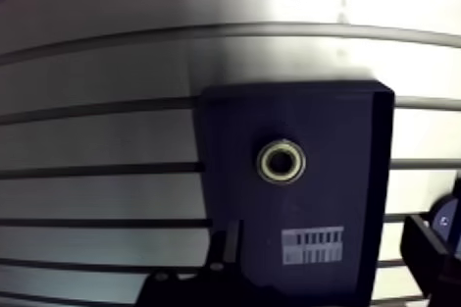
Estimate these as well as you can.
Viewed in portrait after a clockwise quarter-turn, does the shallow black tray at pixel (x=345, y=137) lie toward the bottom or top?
bottom

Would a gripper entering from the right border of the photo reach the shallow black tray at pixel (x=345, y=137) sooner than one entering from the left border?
yes

